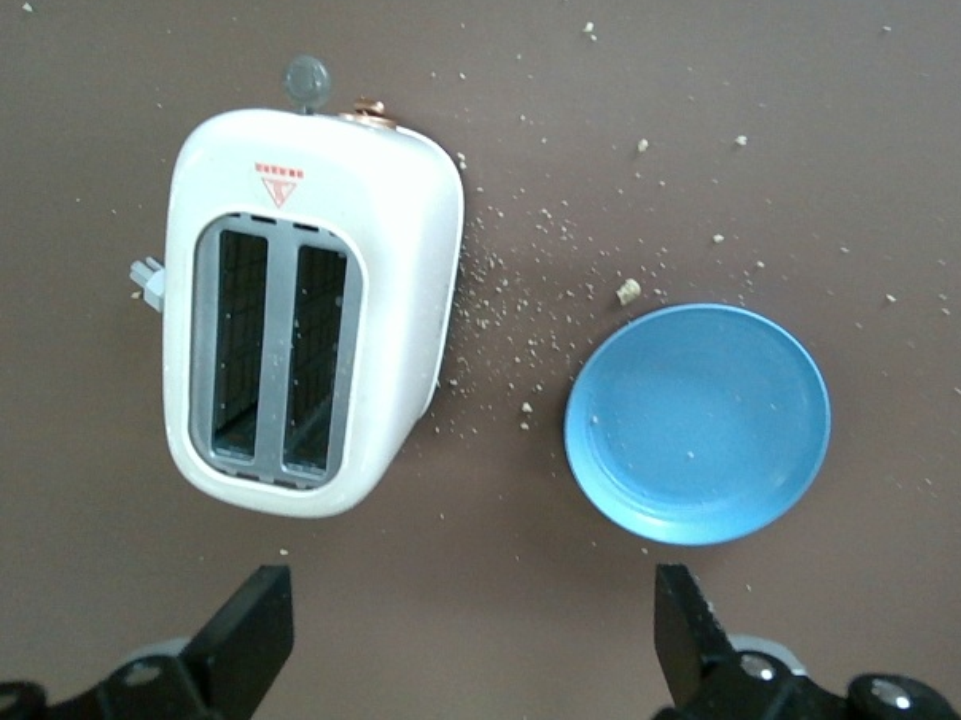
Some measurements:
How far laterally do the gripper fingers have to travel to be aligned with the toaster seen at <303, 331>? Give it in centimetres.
Left: 10.3 cm.
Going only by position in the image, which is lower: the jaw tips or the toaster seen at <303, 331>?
The jaw tips.
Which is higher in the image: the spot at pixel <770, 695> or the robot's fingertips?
The robot's fingertips.
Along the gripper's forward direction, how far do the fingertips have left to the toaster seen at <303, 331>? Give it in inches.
6.7 in.
